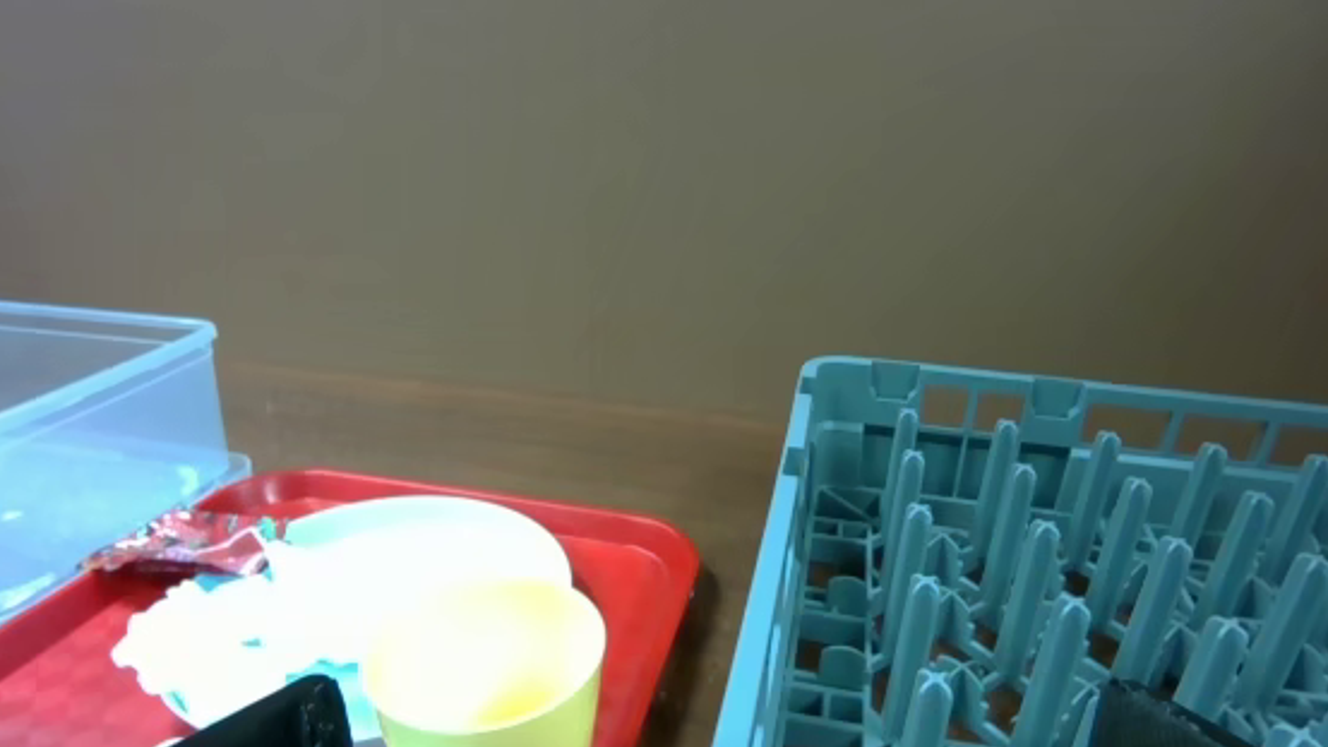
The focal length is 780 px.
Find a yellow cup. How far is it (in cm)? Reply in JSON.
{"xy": [479, 671], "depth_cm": 28.8}
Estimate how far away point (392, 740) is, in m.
0.24
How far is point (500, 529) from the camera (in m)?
0.44
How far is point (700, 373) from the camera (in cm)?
63.2
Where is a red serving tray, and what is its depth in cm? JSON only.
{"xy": [73, 719], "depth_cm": 32.4}
